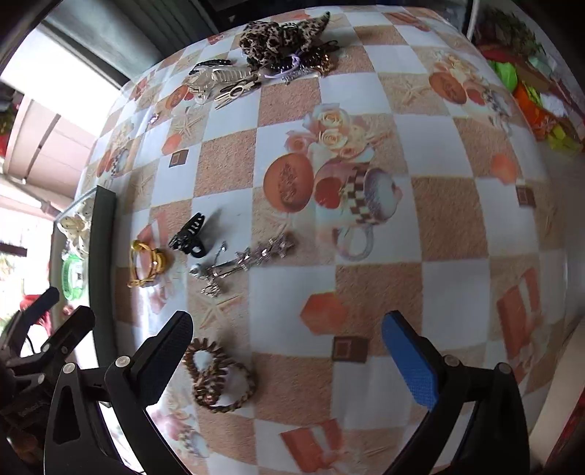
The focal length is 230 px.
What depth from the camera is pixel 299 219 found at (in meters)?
0.169

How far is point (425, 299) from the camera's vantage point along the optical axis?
0.443 feet

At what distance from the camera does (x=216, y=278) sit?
180 millimetres

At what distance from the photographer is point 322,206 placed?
165 mm

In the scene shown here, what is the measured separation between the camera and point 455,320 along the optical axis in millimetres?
125

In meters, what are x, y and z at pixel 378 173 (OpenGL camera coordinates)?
(0.071, 0.059, -0.157)

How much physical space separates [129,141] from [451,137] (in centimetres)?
42.0

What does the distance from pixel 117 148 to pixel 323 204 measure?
0.354 meters

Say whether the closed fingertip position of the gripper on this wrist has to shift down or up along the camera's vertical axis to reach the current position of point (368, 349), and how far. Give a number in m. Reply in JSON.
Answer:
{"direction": "down", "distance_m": 0.034}

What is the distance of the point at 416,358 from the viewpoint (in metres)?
0.068

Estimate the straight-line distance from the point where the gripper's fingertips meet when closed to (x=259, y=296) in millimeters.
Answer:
44

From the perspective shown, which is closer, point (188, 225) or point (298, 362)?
point (298, 362)

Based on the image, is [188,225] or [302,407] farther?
[188,225]

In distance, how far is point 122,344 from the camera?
204 millimetres

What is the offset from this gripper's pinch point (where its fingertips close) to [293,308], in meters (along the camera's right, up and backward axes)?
(0.004, -0.006, -0.030)

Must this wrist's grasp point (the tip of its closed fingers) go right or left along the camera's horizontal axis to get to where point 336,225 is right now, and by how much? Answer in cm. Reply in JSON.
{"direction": "right", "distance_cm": 3.5}

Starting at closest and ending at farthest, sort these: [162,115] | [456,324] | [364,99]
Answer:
[456,324] < [364,99] < [162,115]

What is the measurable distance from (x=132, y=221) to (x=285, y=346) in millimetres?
223

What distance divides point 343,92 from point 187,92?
0.219m

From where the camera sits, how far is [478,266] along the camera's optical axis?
0.124 m

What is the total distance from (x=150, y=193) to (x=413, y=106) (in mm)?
292

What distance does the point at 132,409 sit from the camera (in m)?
0.039

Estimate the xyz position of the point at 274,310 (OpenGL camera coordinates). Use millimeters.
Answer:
(-9, -45, -163)

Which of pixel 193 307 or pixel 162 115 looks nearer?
pixel 193 307

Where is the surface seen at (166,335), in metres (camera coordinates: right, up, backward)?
(-0.050, -0.036, -0.079)

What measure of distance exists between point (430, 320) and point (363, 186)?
0.112 meters

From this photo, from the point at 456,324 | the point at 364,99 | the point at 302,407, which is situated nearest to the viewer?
the point at 456,324
